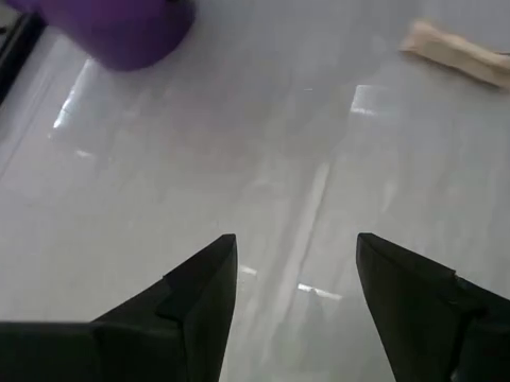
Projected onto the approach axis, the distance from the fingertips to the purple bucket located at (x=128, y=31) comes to 18.9 cm.
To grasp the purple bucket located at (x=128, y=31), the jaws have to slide left.
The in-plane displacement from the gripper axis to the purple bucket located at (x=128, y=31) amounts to 11.4 cm to the left and 8.3 cm up.
